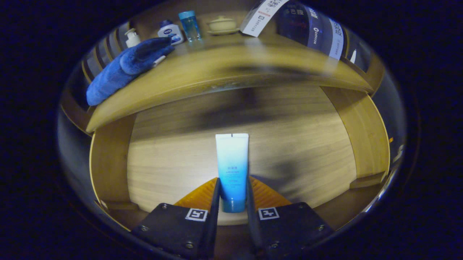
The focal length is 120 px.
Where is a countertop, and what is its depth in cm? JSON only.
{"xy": [217, 72], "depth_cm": 9.3}
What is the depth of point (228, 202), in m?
0.122
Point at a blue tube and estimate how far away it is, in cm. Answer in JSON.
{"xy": [232, 169], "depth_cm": 13.6}
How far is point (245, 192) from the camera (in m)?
0.129
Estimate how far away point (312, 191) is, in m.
0.143
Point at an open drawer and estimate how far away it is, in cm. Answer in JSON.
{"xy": [166, 159], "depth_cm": 17.9}
